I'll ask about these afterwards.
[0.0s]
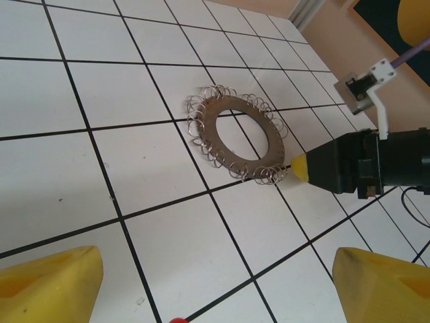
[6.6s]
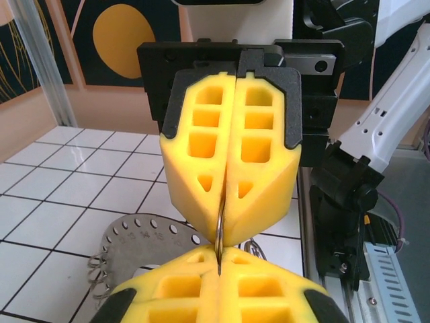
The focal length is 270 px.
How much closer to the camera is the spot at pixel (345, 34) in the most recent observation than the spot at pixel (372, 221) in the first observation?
201 millimetres
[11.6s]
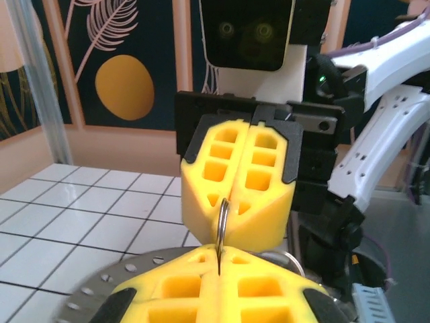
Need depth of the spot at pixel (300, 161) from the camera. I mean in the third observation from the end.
~309 millimetres
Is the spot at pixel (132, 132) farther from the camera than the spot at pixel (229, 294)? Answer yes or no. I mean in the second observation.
yes
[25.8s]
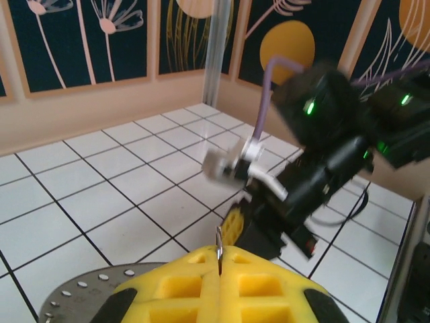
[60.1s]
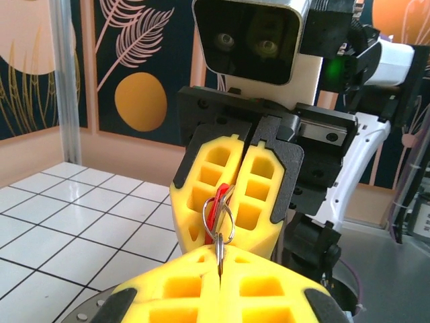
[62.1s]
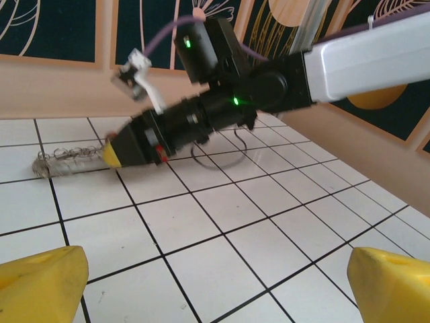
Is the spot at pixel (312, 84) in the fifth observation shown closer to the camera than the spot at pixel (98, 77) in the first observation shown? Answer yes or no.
yes
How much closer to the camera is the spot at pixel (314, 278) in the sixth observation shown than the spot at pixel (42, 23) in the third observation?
333 millimetres
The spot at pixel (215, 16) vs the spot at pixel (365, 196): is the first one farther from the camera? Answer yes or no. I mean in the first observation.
yes
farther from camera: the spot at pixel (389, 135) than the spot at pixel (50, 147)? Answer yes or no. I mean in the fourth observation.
no
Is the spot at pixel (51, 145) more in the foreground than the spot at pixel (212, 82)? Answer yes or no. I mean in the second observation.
no
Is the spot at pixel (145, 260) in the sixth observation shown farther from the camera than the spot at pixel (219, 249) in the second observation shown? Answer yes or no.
yes
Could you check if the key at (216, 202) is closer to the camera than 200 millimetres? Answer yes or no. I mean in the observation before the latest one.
yes
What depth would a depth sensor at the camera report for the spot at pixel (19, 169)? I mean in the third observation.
~739 millimetres
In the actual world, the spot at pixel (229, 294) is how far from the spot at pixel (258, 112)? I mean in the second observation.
~64 millimetres
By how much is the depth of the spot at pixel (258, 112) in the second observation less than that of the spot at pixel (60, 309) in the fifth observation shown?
297 millimetres
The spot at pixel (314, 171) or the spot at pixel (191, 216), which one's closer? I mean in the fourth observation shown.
the spot at pixel (314, 171)
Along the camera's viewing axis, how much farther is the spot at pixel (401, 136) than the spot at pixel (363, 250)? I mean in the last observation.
~593 millimetres
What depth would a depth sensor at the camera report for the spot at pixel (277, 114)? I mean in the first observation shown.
~440 millimetres
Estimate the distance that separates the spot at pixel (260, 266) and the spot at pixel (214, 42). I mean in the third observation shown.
~106 millimetres
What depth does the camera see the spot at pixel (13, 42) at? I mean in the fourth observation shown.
~515 millimetres
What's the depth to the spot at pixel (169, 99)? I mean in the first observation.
~346 millimetres
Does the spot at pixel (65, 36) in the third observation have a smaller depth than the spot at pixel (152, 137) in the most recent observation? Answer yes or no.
no
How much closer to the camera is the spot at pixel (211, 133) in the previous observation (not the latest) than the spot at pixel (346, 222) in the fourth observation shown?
394 millimetres
